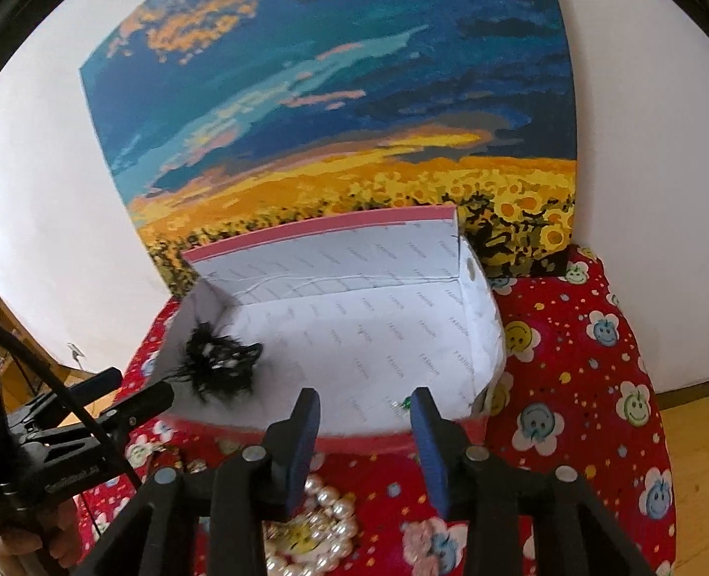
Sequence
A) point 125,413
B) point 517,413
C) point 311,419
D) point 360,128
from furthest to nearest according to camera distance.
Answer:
1. point 360,128
2. point 517,413
3. point 125,413
4. point 311,419

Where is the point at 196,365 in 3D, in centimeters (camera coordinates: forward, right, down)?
(21.0, -12.3, 5.8)

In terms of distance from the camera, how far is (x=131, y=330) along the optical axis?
621 millimetres

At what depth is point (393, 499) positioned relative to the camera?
0.157 m

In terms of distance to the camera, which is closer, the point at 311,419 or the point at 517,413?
the point at 311,419

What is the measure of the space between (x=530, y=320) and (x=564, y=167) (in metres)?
0.135

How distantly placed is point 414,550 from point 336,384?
137mm

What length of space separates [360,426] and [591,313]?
0.723 ft

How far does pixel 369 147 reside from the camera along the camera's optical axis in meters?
0.231

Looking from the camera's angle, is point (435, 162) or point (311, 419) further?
point (435, 162)

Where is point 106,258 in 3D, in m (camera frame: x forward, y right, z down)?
(0.460, -0.492, -0.074)

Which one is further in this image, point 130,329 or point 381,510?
point 130,329

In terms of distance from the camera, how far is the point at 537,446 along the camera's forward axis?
153 millimetres

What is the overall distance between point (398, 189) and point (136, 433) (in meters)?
0.357

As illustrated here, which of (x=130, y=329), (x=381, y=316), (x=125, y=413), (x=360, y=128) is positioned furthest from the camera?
(x=130, y=329)

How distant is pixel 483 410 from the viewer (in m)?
0.136

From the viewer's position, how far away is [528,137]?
0.192 metres

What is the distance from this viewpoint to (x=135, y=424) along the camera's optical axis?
0.412 feet

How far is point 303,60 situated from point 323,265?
0.623 feet

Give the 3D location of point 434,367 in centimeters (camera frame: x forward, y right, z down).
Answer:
(21.9, 6.0, 5.9)

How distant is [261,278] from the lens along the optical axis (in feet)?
1.030

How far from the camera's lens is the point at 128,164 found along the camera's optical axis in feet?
0.885

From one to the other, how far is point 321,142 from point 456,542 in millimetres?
302
